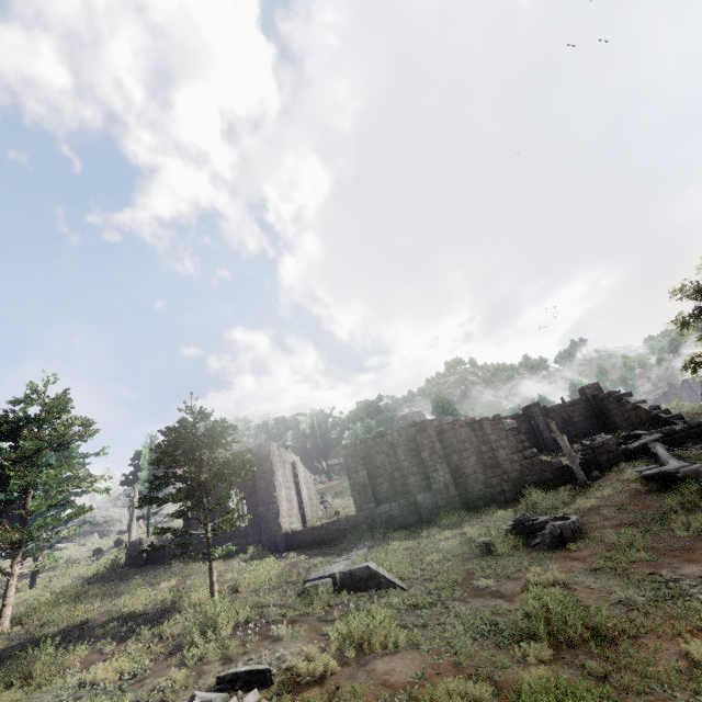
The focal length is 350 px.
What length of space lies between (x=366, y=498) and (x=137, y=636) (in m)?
13.6

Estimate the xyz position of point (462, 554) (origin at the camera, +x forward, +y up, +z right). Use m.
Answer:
(14.16, -8.21, 4.49)

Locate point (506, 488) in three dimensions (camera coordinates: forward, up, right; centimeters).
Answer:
(2075, -814, 918)

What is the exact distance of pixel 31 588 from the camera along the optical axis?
76.3 ft

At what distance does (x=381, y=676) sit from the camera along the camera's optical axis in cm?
672

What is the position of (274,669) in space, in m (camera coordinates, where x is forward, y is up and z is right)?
(7.27, -6.60, -1.58)

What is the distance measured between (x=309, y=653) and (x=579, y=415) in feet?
96.4

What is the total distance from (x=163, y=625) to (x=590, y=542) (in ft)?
47.1

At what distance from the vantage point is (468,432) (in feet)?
73.2

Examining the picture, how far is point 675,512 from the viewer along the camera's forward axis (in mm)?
12352

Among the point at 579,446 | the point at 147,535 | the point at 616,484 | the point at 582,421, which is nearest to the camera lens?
the point at 616,484

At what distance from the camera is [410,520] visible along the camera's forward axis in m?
21.3

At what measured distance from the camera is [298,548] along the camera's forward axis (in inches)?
840

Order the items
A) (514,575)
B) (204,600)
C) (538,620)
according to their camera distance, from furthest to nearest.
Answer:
(204,600)
(514,575)
(538,620)

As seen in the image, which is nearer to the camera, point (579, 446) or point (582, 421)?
point (579, 446)

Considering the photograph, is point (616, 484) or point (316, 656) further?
point (616, 484)

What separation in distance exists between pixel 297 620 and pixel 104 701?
4.38 meters

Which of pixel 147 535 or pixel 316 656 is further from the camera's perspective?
pixel 147 535

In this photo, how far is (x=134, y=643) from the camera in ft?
33.4

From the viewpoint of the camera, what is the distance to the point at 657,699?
5.41 metres

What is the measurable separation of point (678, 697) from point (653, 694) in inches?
13.2

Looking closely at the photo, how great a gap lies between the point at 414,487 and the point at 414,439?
2.95 metres

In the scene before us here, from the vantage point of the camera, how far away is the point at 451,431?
22.6m
